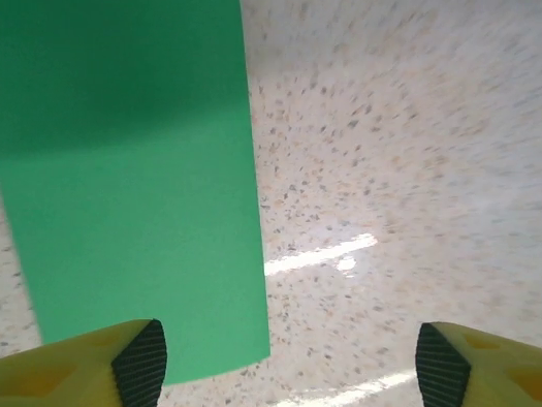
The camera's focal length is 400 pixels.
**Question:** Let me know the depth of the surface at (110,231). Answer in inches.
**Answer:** Around 6.7 in.

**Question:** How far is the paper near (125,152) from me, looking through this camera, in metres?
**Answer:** 0.161 m, roughly.

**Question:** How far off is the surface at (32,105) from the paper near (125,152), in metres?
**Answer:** Close to 0.036 m.

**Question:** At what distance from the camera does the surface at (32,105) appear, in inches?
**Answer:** Its depth is about 5.8 in.

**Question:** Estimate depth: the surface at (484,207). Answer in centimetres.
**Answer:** Approximately 21.8 cm.

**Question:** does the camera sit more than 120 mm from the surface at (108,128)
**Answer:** yes

